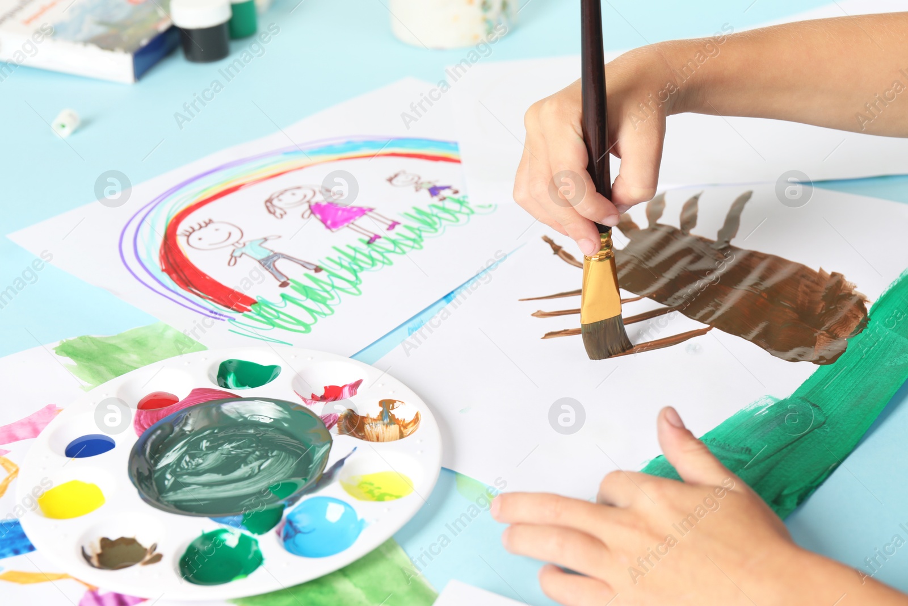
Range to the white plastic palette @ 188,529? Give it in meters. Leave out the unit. 0.476
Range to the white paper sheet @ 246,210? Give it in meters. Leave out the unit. 0.675
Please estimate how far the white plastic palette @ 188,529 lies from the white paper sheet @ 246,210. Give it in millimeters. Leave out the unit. 241
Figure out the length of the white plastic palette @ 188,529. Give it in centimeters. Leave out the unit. 16.8
